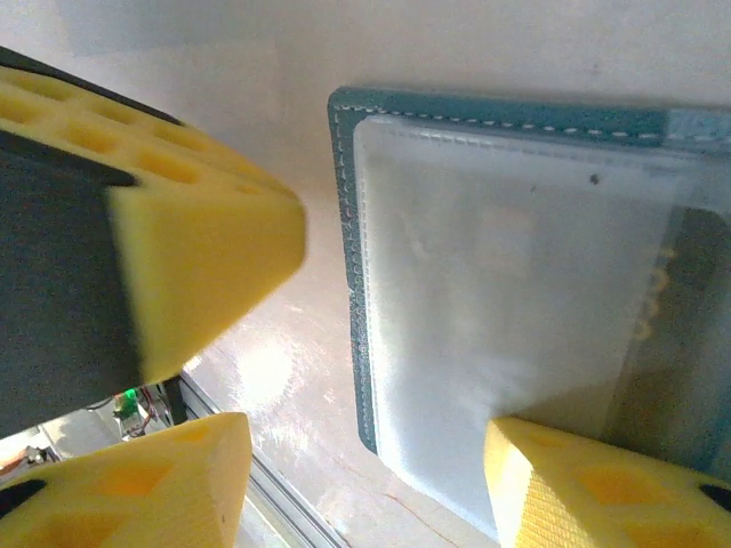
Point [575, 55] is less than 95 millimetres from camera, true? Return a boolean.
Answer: true
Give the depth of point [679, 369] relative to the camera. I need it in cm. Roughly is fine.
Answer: approximately 7 centimetres
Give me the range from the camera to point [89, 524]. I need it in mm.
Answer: approximately 59 millimetres
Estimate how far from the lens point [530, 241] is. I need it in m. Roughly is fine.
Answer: approximately 0.07 metres
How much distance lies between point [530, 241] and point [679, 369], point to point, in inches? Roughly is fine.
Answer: approximately 1 inch
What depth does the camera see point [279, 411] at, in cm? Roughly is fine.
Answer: approximately 19 centimetres
